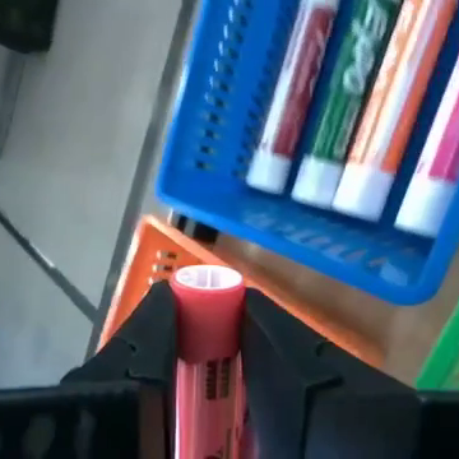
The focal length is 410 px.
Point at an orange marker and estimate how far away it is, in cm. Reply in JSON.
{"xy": [411, 45], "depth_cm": 14.4}
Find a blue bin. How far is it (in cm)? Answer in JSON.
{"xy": [389, 262], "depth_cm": 12.7}
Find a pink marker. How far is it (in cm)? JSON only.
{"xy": [434, 158], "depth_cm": 13.6}
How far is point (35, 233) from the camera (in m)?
2.184
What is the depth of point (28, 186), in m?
2.259
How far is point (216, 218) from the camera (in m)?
0.154
